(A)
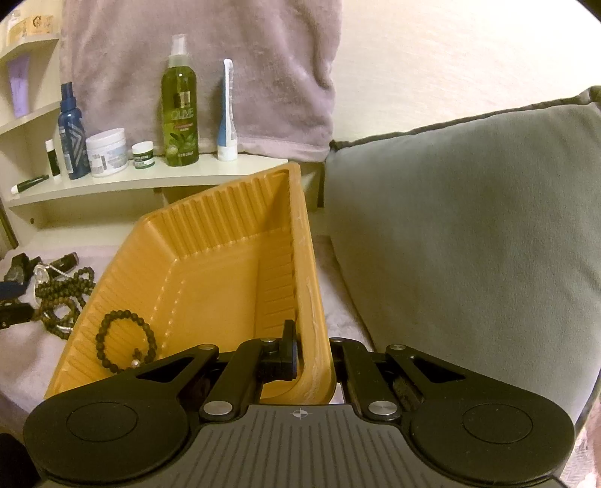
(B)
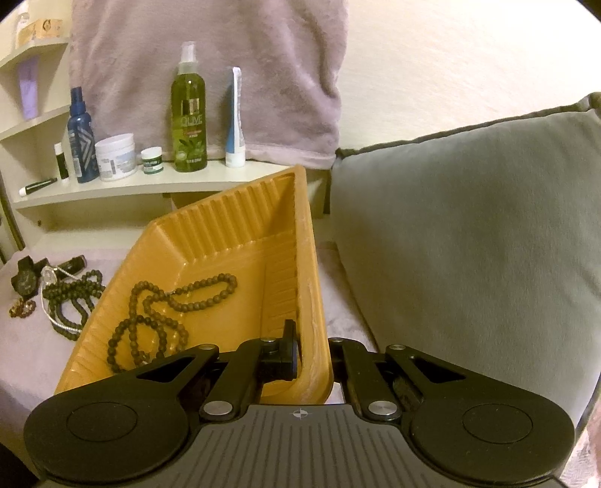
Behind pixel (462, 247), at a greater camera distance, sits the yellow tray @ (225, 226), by 10.7 centimeters.
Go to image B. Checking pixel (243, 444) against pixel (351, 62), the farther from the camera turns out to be pixel (351, 62).
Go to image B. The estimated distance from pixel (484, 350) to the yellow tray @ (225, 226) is 26.9 centimeters.
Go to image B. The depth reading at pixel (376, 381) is 6.9 centimeters.
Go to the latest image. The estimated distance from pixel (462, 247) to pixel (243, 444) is 19.5 centimeters.
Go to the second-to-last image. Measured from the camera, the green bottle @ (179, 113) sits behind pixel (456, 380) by 22.9 centimeters.
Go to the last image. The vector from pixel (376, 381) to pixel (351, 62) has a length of 43.2 centimeters.
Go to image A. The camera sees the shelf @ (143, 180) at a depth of 30.7 centimeters.
